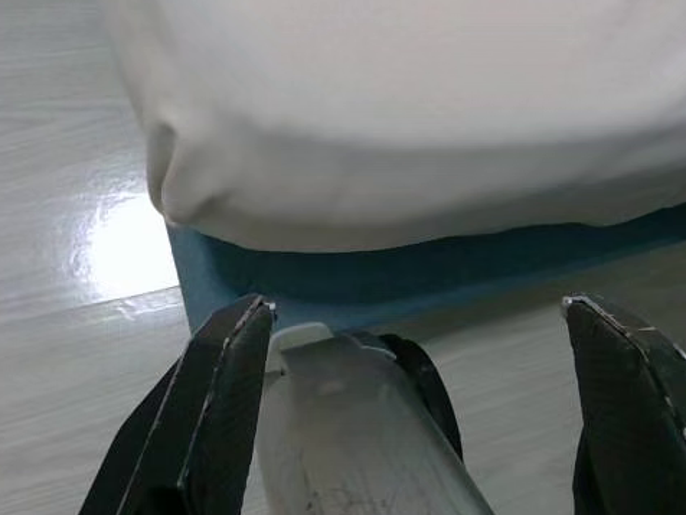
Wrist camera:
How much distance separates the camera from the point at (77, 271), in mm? It's 513 mm away.
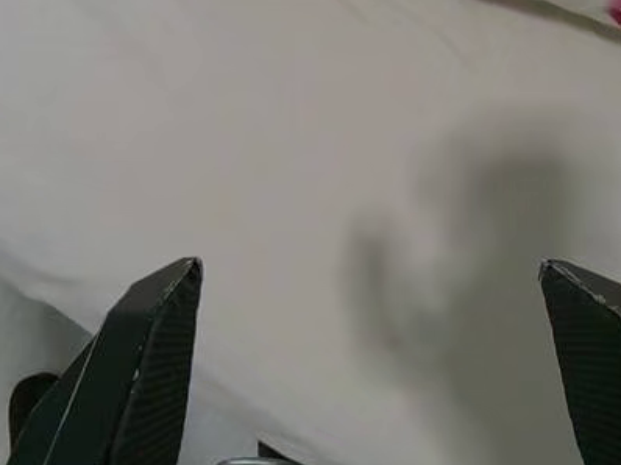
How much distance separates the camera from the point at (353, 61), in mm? It's 289 mm away.
